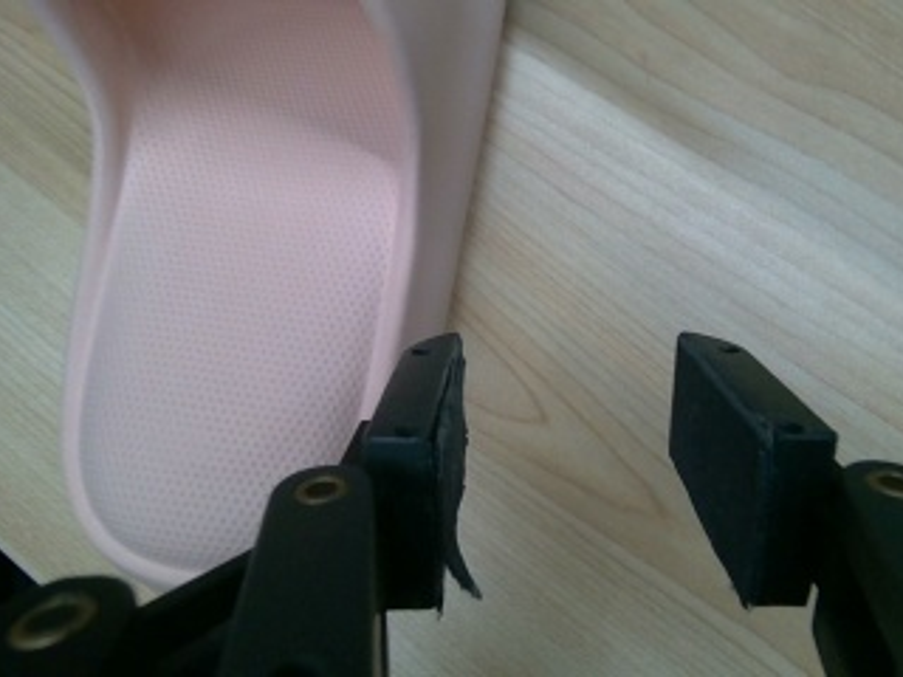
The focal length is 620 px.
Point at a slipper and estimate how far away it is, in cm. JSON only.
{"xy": [289, 111], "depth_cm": 15.5}
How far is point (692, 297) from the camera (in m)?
0.17
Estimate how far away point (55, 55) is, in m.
0.19
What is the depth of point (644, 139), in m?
0.18
